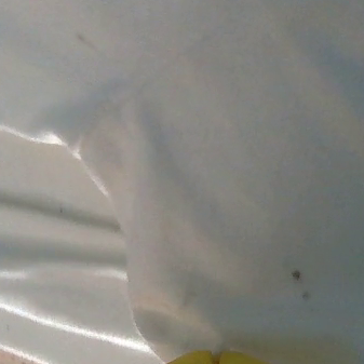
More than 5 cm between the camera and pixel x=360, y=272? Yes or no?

yes

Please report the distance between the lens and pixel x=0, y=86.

14 cm

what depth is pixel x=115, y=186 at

13 cm

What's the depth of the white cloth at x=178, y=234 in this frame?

12 cm

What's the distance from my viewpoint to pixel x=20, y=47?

13 cm

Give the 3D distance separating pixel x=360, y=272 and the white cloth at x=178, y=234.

5 cm

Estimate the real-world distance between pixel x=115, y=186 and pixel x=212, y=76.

4 cm

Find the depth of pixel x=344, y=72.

10 cm

